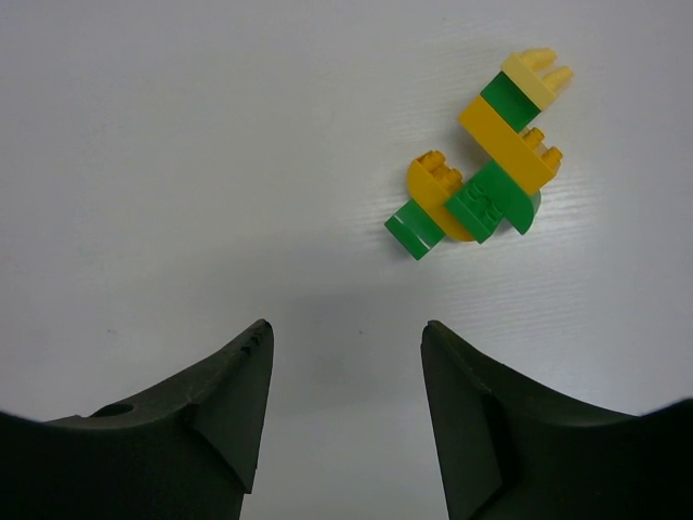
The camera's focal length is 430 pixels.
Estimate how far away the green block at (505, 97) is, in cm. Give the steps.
True size ≈ 3.1 cm
Edge pixels: (491, 82), (529, 122)
Size in pixels = √((529 - 491)² + (122 - 82)²) = 55 px
Depth = focal length · true size / size in pixels = 430 · 3.1 / 55 = 24.2 cm
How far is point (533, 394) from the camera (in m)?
0.081
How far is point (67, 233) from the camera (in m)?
0.334
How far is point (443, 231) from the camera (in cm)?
26.6
